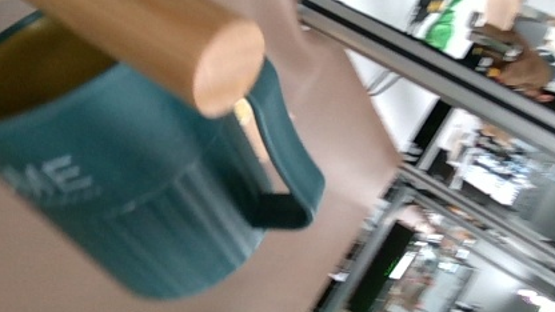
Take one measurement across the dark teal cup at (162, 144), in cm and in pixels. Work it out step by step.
Physical size ≈ 11.0 cm
Edges: (20, 21), (265, 233)
Apparent size = √((265 − 20)² + (233 − 21)²) = 324 px
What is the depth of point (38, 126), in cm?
13.6
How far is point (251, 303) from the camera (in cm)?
122.6
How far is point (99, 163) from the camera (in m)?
0.148
